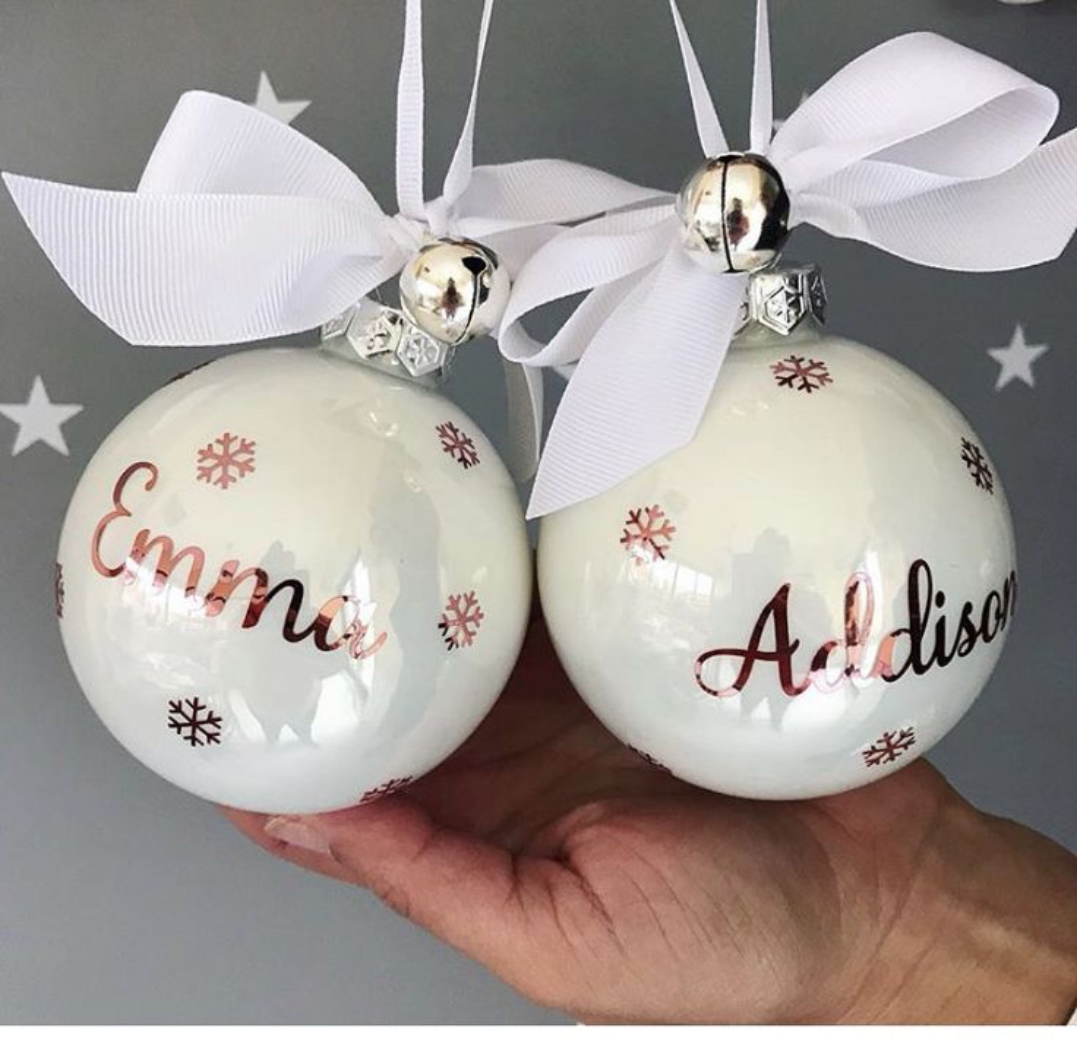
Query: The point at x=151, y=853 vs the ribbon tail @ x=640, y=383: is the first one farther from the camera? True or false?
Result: True.
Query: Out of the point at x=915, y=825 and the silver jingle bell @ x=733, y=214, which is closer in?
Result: The silver jingle bell @ x=733, y=214 is nearer.
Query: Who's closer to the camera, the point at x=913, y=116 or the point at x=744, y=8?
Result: Looks like the point at x=913, y=116.
